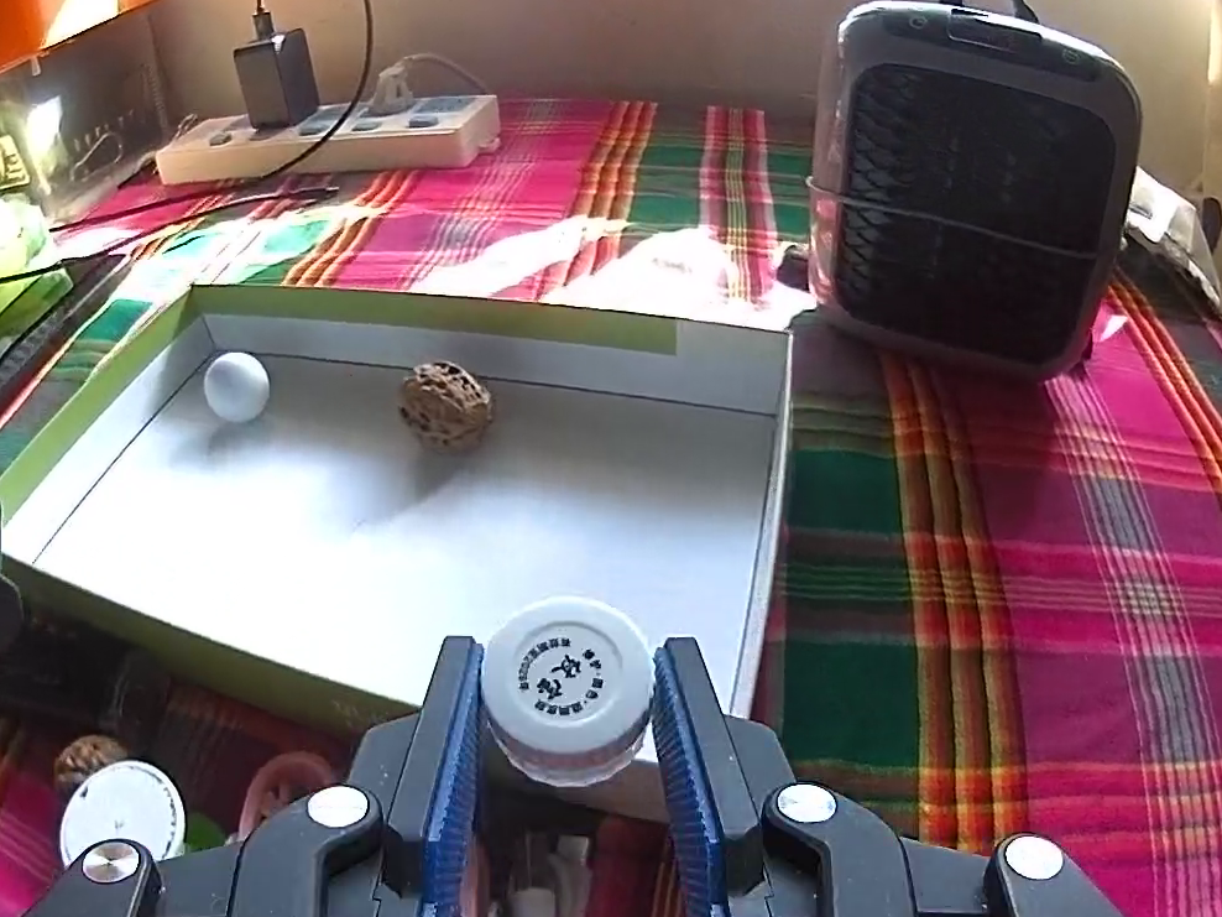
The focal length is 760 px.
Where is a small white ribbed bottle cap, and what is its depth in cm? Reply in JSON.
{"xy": [569, 675], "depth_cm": 11.0}
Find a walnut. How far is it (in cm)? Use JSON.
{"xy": [445, 406], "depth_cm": 23.2}
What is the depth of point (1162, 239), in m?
0.296
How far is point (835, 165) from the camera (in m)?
0.237
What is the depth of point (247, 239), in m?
0.391
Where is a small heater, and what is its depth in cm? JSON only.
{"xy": [975, 144], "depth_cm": 20.4}
